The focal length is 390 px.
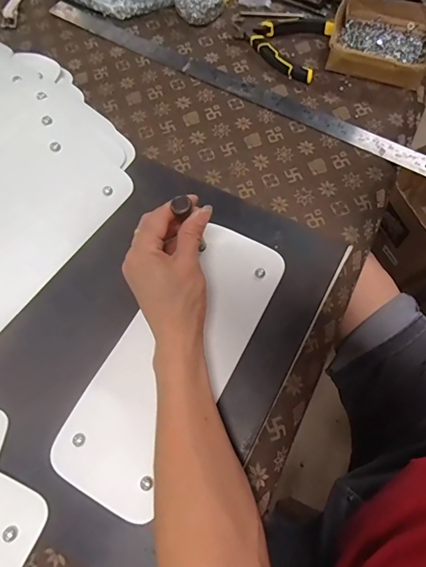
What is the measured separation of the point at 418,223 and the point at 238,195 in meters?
0.627

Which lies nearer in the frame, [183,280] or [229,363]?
[183,280]

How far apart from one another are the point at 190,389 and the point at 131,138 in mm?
352

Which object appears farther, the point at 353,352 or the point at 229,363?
the point at 353,352

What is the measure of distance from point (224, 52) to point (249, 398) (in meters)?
0.489

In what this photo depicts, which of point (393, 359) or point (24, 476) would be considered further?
point (393, 359)

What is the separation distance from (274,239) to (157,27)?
15.79 inches

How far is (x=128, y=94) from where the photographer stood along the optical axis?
55.6 cm

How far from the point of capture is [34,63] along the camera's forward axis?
54.6cm

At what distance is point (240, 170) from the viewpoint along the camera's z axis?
1.641 ft

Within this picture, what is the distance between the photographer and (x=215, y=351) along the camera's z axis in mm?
408

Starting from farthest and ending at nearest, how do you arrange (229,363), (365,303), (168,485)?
1. (365,303)
2. (229,363)
3. (168,485)

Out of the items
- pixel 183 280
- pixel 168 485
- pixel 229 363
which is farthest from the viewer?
pixel 229 363

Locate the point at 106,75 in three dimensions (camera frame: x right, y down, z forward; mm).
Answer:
(-153, -302, 572)

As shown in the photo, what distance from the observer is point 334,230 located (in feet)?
1.498

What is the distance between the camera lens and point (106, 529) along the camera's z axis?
35.7cm

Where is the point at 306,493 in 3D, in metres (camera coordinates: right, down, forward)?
(0.242, 0.540, 1.002)

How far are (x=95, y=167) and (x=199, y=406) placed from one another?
0.315 metres

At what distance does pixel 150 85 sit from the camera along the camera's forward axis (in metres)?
0.559

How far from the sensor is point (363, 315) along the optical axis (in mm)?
553

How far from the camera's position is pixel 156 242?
36.0 cm

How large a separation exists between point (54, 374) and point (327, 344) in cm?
29.2

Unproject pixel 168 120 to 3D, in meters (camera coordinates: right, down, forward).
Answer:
(-0.060, -0.223, 0.535)
